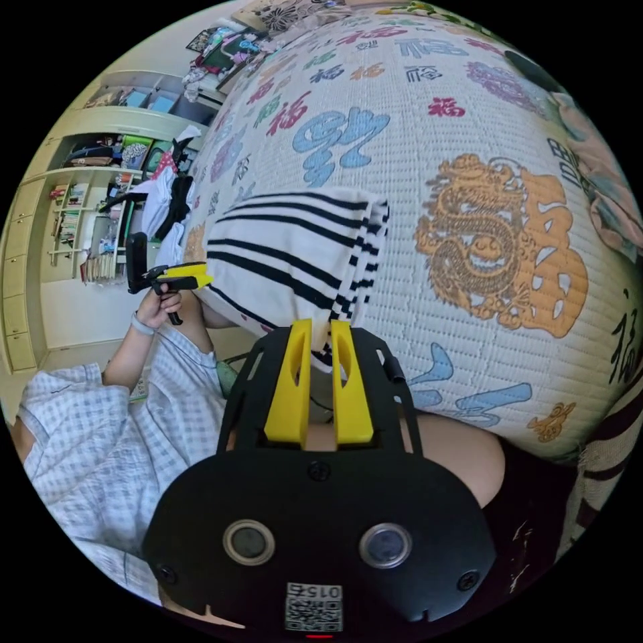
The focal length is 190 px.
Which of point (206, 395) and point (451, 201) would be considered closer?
point (451, 201)

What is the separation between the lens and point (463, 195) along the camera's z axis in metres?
0.126

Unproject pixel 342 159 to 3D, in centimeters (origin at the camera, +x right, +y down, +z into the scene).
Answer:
(2.7, -22.6, 19.3)

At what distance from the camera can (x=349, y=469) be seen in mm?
45

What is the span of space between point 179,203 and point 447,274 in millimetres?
873

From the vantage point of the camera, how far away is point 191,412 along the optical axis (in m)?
0.293

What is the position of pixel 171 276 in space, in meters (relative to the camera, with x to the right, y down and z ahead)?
(-0.267, -0.088, 0.261)

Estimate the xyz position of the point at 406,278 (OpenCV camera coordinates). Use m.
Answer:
(0.085, -0.049, 0.175)

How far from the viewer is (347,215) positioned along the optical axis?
17.3 cm

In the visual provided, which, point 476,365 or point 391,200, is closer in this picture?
point 476,365

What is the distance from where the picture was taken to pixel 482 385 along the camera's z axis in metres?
0.136

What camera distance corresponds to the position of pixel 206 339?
51.3cm

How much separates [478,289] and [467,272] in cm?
1.9

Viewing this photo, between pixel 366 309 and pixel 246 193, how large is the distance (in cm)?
35.3

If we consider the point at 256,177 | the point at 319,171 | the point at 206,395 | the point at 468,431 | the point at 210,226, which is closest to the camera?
the point at 468,431

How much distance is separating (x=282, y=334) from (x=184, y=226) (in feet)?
2.753

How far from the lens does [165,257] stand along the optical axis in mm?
599

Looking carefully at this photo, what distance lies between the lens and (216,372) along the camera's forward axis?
17.92 inches

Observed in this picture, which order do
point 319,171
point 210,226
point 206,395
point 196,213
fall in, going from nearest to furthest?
point 319,171
point 206,395
point 210,226
point 196,213

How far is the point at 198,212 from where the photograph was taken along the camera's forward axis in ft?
1.593

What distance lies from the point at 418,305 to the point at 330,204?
5.57 inches

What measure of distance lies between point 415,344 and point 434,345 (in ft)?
0.063

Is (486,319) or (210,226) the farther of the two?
(210,226)
